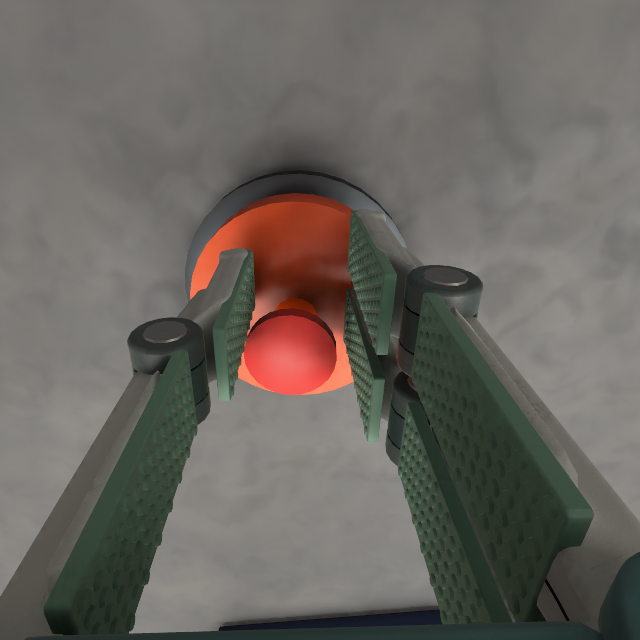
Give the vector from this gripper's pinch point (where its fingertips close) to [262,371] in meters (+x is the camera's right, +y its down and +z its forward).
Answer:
(-0.015, 0.026, 0.000)

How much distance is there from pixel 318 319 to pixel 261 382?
0.034 meters

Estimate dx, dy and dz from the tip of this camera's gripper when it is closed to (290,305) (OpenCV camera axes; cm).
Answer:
(-0.5, 0.0, 2.1)

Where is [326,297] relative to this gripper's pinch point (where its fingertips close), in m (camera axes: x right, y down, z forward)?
(0.010, -0.003, 0.028)

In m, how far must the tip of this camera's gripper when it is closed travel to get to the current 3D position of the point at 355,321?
0.022

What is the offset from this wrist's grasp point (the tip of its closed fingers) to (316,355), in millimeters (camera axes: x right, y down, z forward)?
(6, 20, -4)

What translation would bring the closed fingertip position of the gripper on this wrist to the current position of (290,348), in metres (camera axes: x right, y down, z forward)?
(-0.004, 0.017, -0.006)

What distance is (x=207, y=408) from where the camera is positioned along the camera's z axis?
0.135 m

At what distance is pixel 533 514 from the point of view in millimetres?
64

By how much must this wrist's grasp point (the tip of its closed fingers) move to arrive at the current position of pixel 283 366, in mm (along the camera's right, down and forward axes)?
(-6, 24, -4)

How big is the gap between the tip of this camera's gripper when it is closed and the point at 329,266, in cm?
3.1

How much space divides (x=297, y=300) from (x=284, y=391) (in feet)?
0.136

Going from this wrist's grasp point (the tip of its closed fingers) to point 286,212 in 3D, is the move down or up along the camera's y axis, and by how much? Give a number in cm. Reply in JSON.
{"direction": "up", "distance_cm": 3.9}

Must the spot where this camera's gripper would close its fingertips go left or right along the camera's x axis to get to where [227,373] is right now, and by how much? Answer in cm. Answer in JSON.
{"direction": "left", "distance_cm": 2.0}

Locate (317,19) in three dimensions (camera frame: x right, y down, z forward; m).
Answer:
(-0.001, -0.124, 0.189)

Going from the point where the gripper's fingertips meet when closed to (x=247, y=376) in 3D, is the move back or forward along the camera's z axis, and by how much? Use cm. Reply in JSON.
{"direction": "forward", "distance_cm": 5.7}

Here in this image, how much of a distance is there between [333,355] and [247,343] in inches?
1.30

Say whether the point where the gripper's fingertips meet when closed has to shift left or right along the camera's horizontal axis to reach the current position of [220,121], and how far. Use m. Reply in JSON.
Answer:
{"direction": "left", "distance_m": 0.038}

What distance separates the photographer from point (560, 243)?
0.759 feet

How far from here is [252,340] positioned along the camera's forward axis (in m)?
0.173
